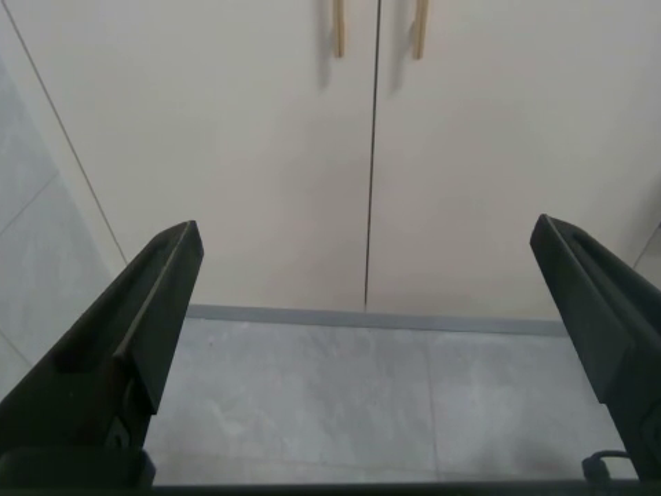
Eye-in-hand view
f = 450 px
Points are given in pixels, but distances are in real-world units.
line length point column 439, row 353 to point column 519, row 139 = 44.9 cm
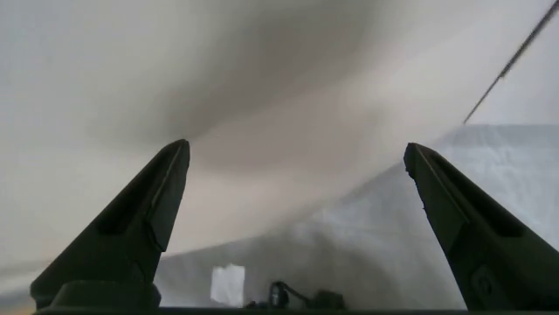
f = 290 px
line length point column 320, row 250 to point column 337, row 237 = 5.3 cm
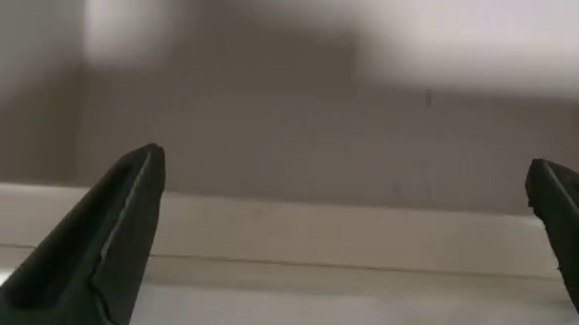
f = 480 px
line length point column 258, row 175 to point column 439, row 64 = 12.4 cm
